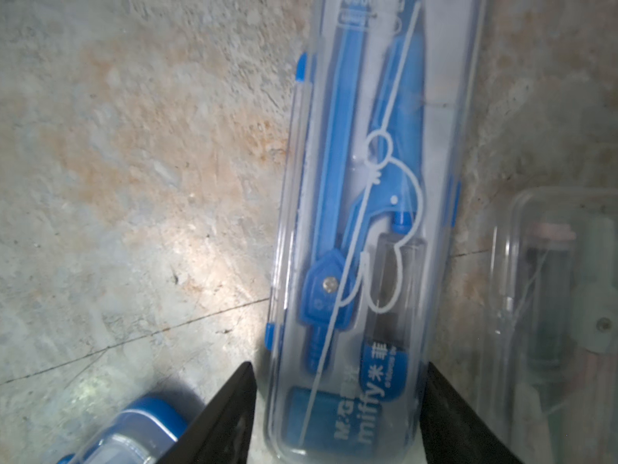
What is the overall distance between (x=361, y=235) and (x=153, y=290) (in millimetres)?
82

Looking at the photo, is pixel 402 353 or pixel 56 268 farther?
pixel 56 268

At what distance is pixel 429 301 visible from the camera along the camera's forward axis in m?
0.09

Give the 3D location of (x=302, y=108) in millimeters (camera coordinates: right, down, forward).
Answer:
(-2, -40, 91)

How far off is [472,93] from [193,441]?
13.1 cm

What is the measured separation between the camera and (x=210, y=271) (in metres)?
0.10

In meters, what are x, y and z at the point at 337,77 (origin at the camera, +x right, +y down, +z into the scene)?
(0.010, -0.048, 0.086)

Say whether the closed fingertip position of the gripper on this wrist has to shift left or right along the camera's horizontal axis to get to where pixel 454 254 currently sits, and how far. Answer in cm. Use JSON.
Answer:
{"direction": "right", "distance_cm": 4.6}

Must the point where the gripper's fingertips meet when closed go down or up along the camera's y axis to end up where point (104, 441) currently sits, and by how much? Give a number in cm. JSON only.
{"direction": "down", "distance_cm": 1.7}

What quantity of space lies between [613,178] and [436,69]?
0.245 feet

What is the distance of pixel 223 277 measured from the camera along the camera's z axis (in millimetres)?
103

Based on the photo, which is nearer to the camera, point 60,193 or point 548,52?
point 548,52

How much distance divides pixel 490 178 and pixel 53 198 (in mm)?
164

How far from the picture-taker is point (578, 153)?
0.280ft

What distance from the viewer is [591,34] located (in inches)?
3.23

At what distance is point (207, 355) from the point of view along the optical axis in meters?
0.10

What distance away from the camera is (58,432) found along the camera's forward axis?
11.3 centimetres

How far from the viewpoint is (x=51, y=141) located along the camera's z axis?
0.11 m

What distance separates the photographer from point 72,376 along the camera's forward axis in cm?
11.1

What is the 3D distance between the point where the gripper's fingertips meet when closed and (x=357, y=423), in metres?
0.01

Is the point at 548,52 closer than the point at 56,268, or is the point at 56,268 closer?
the point at 548,52

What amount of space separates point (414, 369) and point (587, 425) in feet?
0.25

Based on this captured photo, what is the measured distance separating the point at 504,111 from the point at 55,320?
0.18 m

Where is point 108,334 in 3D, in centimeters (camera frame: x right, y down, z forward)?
(-7.8, 3.7, 10.9)

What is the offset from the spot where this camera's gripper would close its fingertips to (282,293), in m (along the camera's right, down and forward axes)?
(-0.018, -0.028, 0.004)
